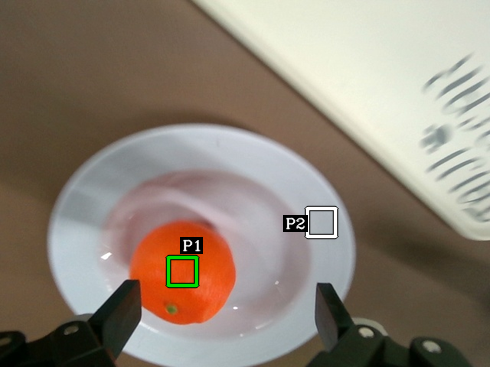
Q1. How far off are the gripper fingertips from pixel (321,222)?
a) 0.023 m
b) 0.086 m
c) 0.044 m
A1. b)

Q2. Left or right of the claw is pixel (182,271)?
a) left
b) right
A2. a)

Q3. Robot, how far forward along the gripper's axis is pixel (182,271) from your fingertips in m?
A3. 0.020 m

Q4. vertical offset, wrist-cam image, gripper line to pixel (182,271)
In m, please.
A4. 0.008 m up

